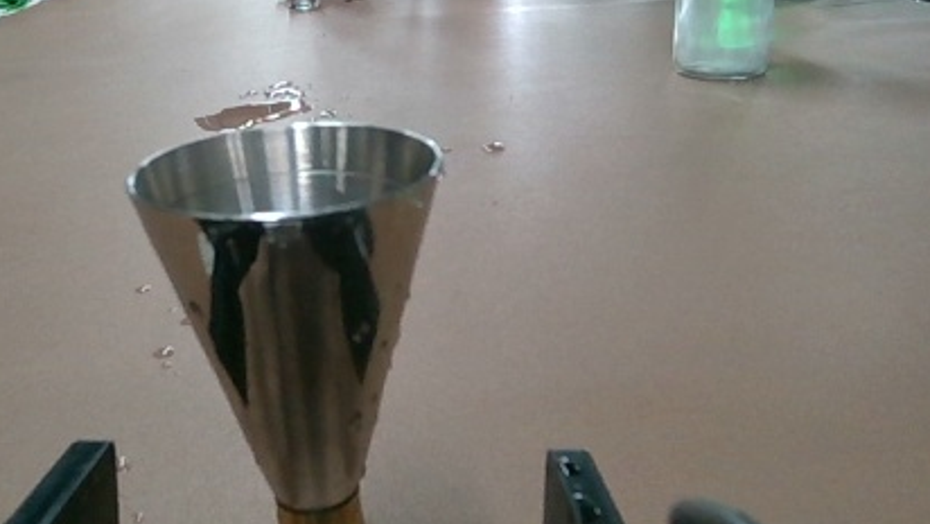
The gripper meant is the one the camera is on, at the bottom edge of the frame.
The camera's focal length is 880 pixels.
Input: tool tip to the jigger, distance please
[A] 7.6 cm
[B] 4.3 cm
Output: A
